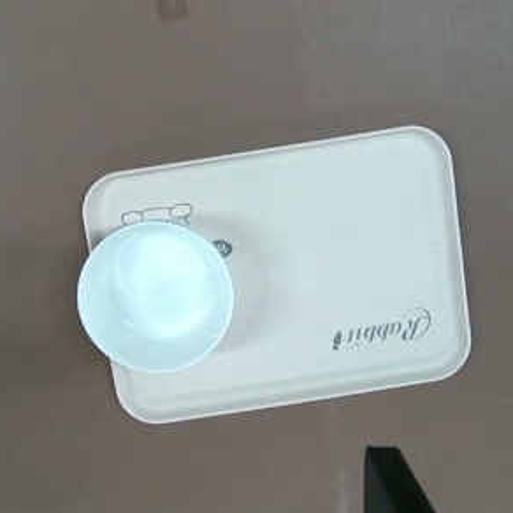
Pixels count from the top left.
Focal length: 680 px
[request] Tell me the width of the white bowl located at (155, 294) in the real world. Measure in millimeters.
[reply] 120 mm
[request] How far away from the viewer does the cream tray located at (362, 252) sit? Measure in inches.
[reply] 23 in
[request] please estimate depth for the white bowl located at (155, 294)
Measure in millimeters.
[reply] 561 mm
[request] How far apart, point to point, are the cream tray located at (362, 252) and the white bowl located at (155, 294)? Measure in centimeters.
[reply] 18 cm
